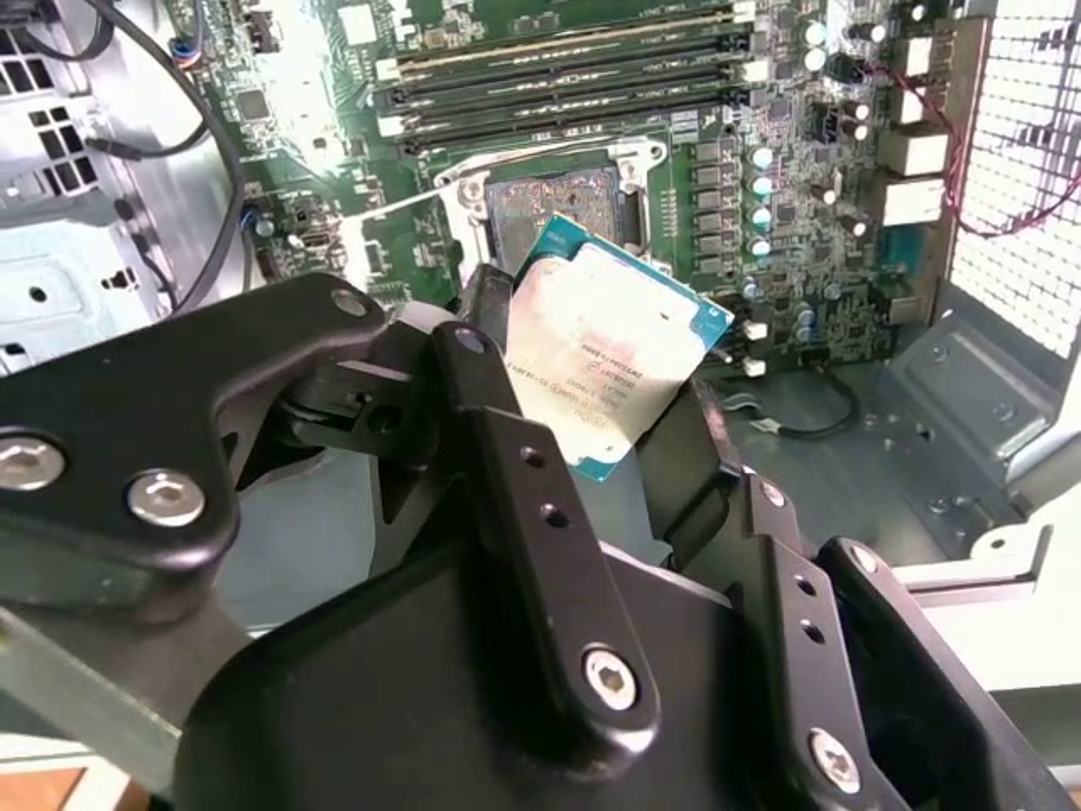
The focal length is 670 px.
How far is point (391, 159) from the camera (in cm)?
29.6
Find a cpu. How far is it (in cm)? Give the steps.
Location: (607, 347)
Endpoints: (511, 306), (670, 402)
Size in the image = √((670 − 511)² + (402 − 306)²) = 186 px
Physical size ≈ 4.3 cm
Depth = focal length × physical size ÷ size in the image = 670 × 4.3 ÷ 186 = 15.5 cm
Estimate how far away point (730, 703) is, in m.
0.08
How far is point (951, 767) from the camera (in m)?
0.09
